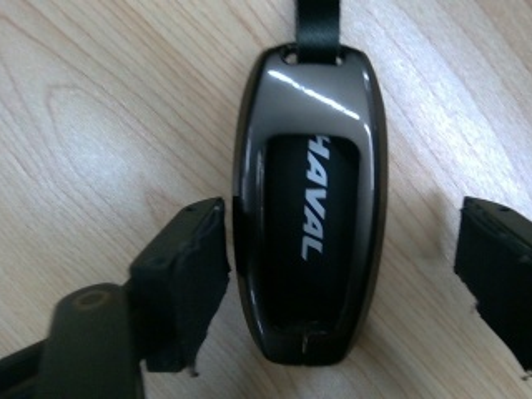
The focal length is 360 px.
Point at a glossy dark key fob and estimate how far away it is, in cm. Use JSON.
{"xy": [310, 187], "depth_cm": 10.1}
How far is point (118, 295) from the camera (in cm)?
6.3
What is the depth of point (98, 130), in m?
0.11
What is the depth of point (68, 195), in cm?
11.4
